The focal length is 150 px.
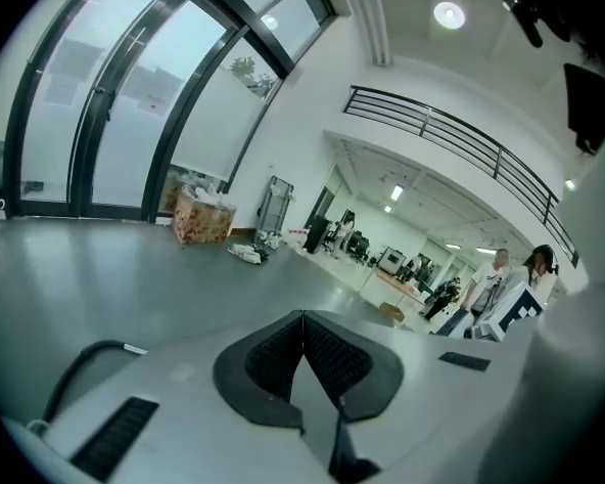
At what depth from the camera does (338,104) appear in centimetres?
243.9

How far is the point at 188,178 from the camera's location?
5.121ft

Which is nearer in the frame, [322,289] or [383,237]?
[322,289]

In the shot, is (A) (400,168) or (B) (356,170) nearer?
(A) (400,168)

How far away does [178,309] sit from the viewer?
0.810m

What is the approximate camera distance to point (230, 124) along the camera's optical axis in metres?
1.526

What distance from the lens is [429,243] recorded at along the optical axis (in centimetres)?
617.4

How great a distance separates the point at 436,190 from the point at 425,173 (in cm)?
93.3

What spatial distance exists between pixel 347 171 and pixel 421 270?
5815 millimetres

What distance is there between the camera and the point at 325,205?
17.921 ft

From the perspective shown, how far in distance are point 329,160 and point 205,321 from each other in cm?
388.8

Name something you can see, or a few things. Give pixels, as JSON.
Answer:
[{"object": "dark railing", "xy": [450, 128]}]

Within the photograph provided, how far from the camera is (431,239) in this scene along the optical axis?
6.118m

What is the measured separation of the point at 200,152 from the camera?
1.462 metres

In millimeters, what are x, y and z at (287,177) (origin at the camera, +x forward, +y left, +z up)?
(2616, 262, 1150)

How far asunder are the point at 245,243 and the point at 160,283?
145.3 centimetres

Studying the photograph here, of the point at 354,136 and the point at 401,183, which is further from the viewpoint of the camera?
the point at 401,183

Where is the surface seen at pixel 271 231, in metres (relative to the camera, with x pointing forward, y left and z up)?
(2.739, 0.560, 0.183)
